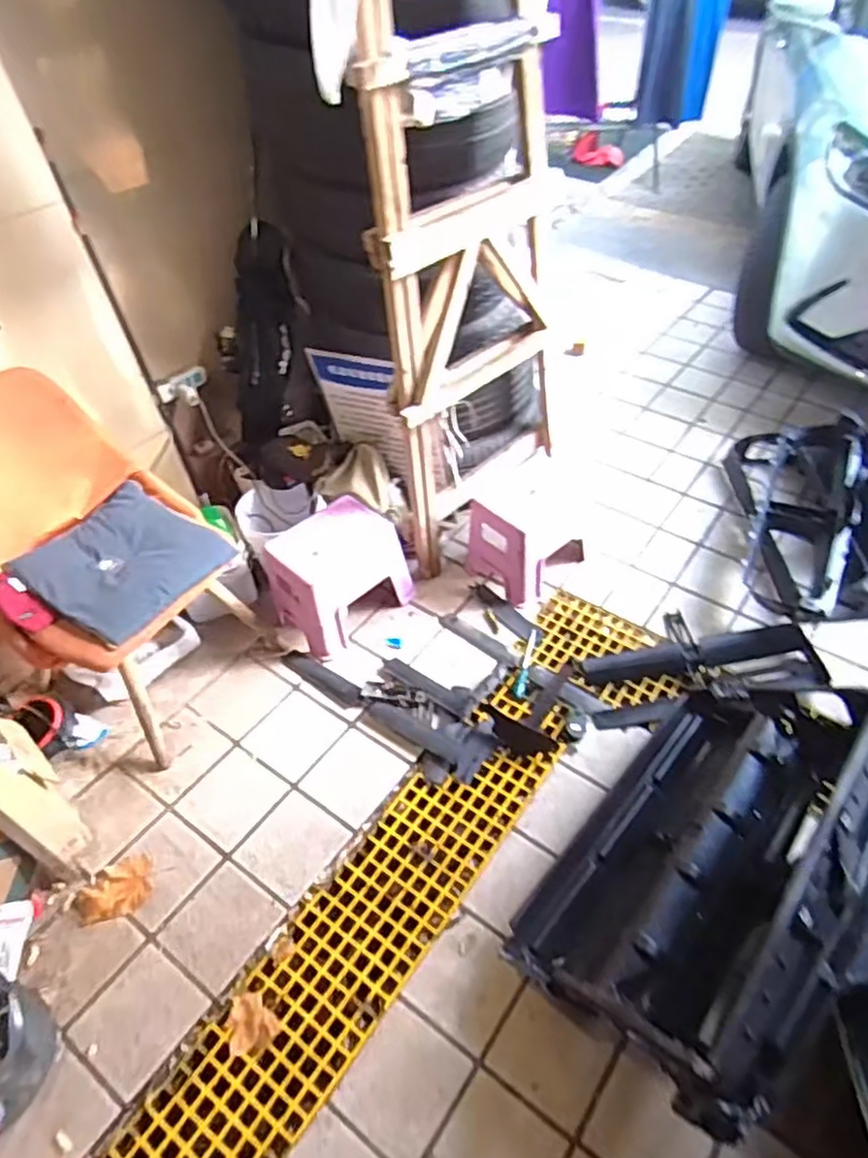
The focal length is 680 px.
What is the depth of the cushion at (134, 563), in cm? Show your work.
Edges: (4, 572), (237, 550)
Real size: about 55.9 cm
Apparent size = sqrt((237 - 4)^2 + (572 - 550)^2) = 234 px
Distance from the camera = focal length * real size / apparent size = 680 * 55.9 / 234 = 162.4 cm
